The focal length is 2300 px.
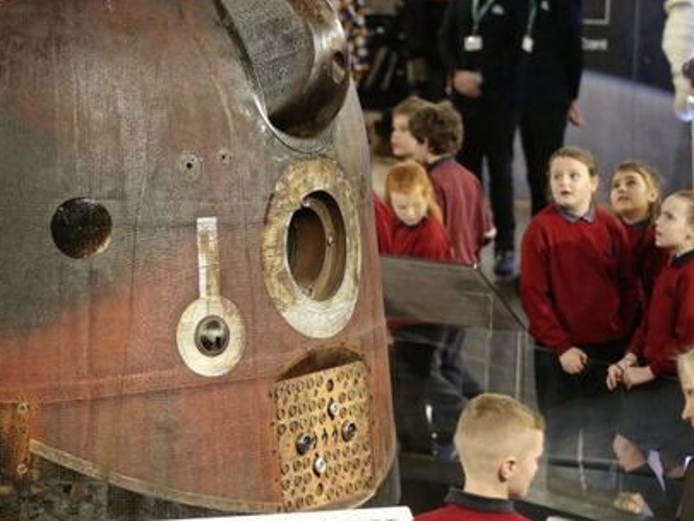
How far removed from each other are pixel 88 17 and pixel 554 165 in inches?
117

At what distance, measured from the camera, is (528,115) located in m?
13.5

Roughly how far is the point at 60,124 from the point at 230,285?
63cm

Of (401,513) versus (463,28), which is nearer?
(401,513)

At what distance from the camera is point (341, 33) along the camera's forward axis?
6.37 m

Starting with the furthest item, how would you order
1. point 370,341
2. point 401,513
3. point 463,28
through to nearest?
point 463,28 → point 370,341 → point 401,513

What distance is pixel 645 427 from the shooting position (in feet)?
26.5

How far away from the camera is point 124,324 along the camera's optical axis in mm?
6043

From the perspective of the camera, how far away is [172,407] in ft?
20.1

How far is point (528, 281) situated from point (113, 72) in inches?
121

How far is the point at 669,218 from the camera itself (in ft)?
26.8

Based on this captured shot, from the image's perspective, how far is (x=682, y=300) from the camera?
812 cm

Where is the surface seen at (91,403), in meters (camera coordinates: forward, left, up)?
(6.03, 0.67, -0.37)

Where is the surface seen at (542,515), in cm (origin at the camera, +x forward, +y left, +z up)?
(869, -74, -96)

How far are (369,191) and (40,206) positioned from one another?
3.97 ft

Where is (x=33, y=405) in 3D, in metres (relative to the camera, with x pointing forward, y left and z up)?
(5.99, 0.82, -0.38)

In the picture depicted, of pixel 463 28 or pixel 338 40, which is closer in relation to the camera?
pixel 338 40

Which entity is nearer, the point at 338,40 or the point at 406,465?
the point at 338,40

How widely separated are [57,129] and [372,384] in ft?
4.19

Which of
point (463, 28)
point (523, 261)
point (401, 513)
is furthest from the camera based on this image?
point (463, 28)

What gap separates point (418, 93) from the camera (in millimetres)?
15143

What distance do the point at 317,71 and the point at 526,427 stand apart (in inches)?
55.5

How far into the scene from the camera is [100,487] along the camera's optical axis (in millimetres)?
6079
